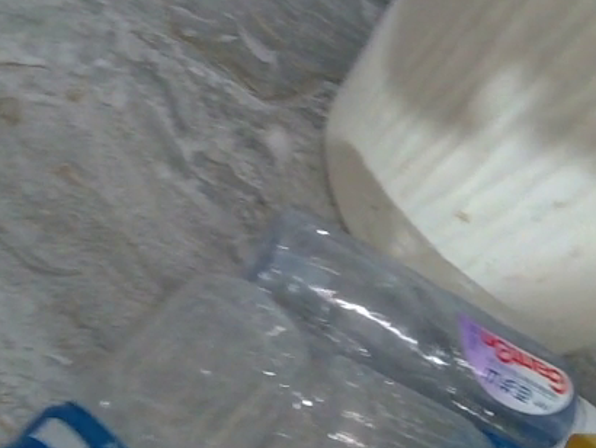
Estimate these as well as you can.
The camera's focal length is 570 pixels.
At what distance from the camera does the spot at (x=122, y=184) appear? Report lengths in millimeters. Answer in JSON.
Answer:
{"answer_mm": 269}
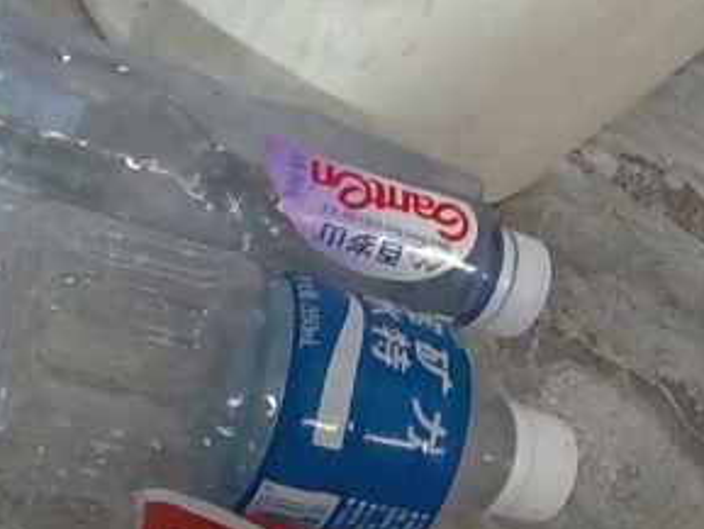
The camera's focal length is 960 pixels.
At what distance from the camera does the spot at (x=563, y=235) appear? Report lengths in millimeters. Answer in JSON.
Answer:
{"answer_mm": 359}
